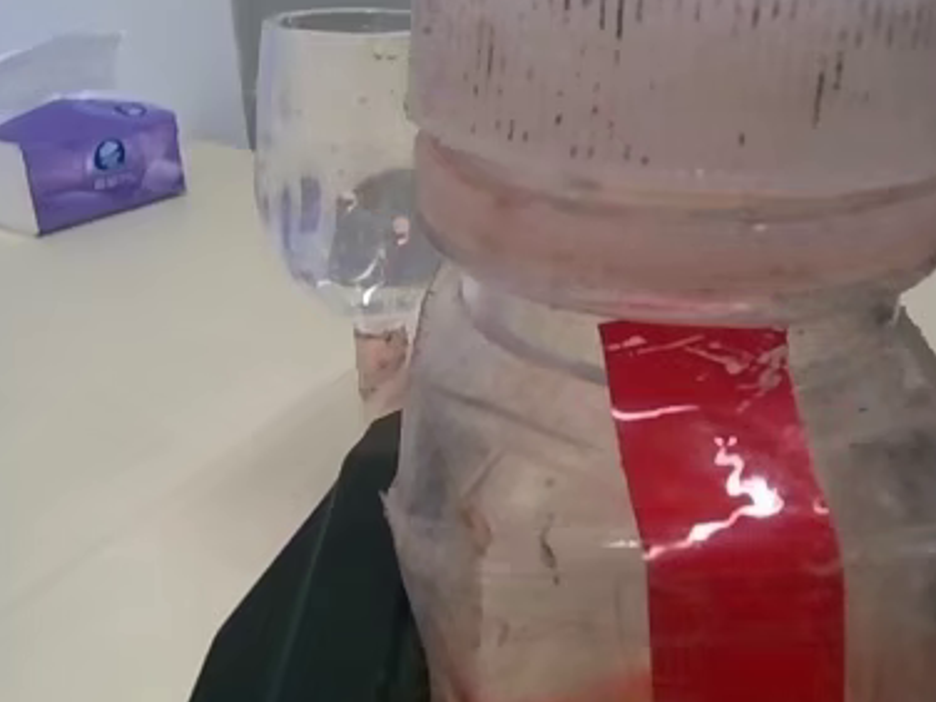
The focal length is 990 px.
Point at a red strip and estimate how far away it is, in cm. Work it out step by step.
Pixel: (733, 516)
Edges: (651, 630), (841, 610)
Span in the image = sqrt((841 - 651)**2 + (630 - 610)**2) = 191 px
Actual span ~ 1.1 cm
Depth = focal length * actual span / span in the image = 990 * 1.1 / 191 = 5.7 cm
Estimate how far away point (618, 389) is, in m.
0.061
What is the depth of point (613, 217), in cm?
5.9
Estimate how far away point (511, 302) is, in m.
0.064
